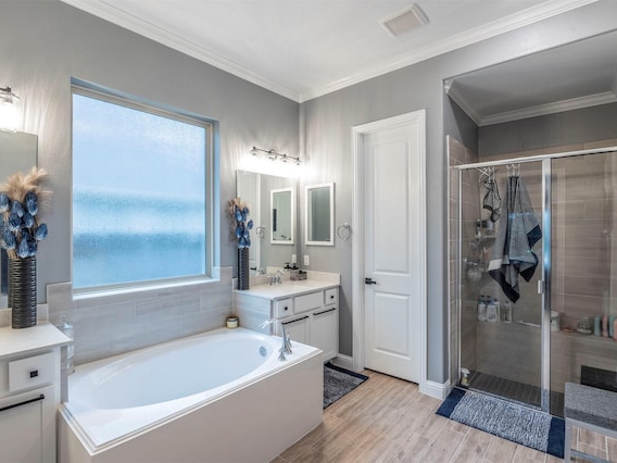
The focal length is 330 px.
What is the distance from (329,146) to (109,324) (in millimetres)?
2588

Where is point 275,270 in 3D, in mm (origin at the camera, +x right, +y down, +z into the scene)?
(-361, 415, 3567)

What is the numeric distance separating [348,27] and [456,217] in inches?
72.0

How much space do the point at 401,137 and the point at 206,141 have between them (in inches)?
71.3

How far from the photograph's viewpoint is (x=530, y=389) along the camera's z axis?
2.89 meters

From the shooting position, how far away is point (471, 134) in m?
3.64

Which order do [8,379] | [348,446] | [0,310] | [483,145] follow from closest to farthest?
[8,379] < [0,310] < [348,446] < [483,145]

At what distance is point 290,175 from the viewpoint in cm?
371

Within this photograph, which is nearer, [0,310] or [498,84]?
[0,310]

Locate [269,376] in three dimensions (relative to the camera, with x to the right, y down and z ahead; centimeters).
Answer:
(-24, 88, 201)

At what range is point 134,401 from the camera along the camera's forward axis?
86.0 inches

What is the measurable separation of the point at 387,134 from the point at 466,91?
0.80m

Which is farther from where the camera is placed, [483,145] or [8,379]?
[483,145]

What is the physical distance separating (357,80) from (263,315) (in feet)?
7.97

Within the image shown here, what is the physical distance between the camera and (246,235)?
308 cm

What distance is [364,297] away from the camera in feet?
11.1

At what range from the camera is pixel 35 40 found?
1.98 metres

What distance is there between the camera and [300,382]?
2.22 meters

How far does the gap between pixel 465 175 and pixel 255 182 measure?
1983 millimetres

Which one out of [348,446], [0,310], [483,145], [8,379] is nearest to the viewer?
[8,379]

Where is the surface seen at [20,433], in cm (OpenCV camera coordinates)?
(-134, 94, 150)

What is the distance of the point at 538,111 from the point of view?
350 cm
